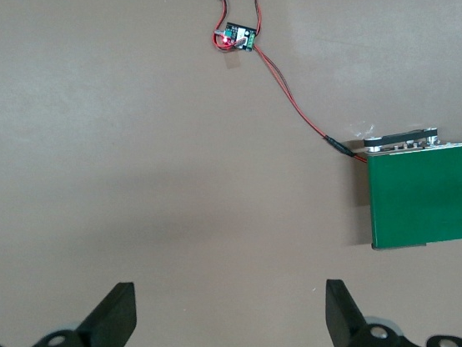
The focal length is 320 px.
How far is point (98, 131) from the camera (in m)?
0.560
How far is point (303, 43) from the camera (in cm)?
52.5
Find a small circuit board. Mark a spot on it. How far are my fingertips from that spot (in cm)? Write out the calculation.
Where the fingertips would meet: at (232, 288), depth ~ 16.4 cm
Small circuit board: at (242, 35), depth ~ 51.6 cm
Forward = object depth - fingertip depth = 51.6 - 16.4 = 35.2 cm
Right of the fingertips ~ -0.7 cm
Down from the fingertips ~ -27.2 cm
Distance = sqrt(forward**2 + right**2 + down**2) = sqrt(35.2**2 + (-0.7)**2 + (-27.2)**2) = 44.5 cm
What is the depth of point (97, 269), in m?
0.606
